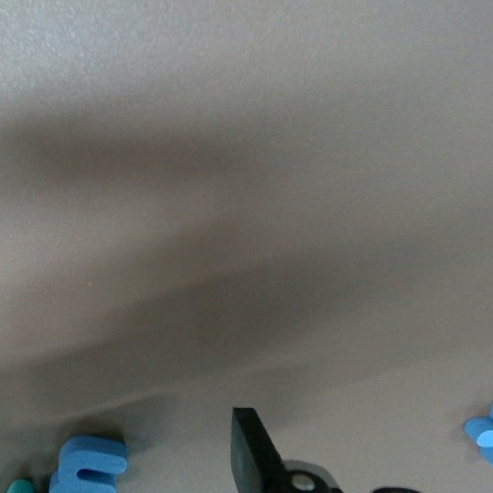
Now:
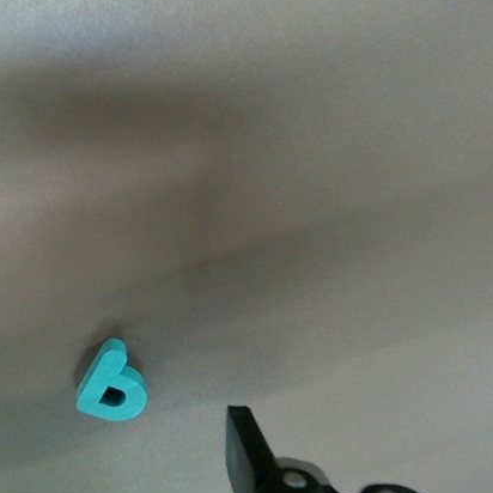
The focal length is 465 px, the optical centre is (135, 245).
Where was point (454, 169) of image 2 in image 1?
[312, 348]
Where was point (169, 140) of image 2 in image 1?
[36, 337]
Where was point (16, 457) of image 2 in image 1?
out of view
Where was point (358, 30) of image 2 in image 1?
[202, 241]
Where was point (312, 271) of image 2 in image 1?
[190, 441]
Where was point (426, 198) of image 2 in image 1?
[291, 373]
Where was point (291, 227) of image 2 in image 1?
[163, 405]
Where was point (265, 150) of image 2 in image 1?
[128, 341]
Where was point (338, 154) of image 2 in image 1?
[199, 342]
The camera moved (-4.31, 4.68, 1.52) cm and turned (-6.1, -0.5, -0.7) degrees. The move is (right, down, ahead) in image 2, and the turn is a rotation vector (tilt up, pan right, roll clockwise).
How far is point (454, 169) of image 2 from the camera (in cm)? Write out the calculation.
Same point in image 1: (312, 348)
Lens distortion: small
Without the rotation = (312, 348) rotated by (6.1, 0.5, 0.7) degrees = (313, 299)
Parallax in x = 313 - 454 = -141 px
Pixels from centre = 313 - 135 = 178 px
Depth = (focal length × move right - pixels from centre × move ahead) / parallax = (465 × (-4.31) - 178 × 1.52) / (-141) = (-2004.15 - 270.56) / (-141) = -2274.71 / (-141) = 16.1 cm
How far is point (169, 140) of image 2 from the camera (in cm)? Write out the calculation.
Same point in image 1: (36, 337)
Lens distortion: small
Without the rotation = (36, 337) rotated by (6.1, 0.5, 0.7) degrees = (41, 285)
Parallax in y = 285 - 140 = 145 px
Pixels from centre = 285 - 245 = 40 px
Depth = (focal length × move down - pixels from centre × move ahead) / parallax = (465 × 4.68 - 40 × 1.52) / 145 = (2176.2 - 60.8) / 145 = 2115.4 / 145 = 14.6 cm
